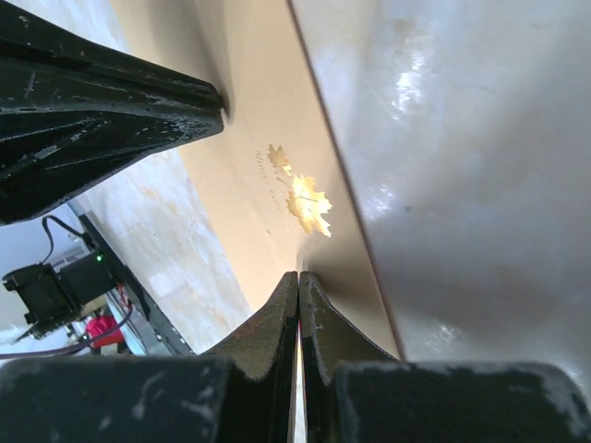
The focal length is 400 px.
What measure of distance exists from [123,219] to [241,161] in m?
0.29

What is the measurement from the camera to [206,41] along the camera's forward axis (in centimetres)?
13.1

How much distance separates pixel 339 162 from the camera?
10.9cm

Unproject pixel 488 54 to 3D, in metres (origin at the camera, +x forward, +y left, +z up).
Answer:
(0.066, -0.033, 0.028)

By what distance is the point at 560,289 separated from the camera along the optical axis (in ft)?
0.25

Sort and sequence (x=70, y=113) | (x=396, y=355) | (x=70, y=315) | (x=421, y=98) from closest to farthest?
(x=421, y=98), (x=70, y=113), (x=396, y=355), (x=70, y=315)

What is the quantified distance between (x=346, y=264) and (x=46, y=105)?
0.09 meters

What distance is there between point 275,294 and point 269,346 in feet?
0.12

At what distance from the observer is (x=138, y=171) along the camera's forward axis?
27.2 cm

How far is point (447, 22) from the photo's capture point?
2.73 inches

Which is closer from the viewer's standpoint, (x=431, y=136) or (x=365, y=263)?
(x=431, y=136)

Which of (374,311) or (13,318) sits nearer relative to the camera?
(374,311)

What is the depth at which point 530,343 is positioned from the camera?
0.287 ft

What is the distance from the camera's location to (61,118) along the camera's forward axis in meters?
0.11

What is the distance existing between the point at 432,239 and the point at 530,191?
2.8cm

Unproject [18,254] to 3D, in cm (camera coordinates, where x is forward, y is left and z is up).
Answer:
(82.0, 55.9, -6.6)

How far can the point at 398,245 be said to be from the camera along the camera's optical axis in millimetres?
106
